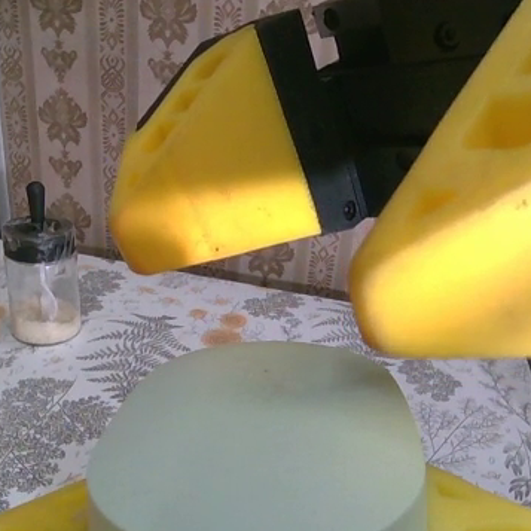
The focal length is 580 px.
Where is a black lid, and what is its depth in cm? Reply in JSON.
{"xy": [40, 241], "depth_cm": 50.6}
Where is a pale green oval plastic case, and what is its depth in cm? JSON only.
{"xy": [256, 503], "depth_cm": 5.9}
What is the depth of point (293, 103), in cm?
15.1
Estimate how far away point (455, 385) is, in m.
0.542
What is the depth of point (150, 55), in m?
0.677
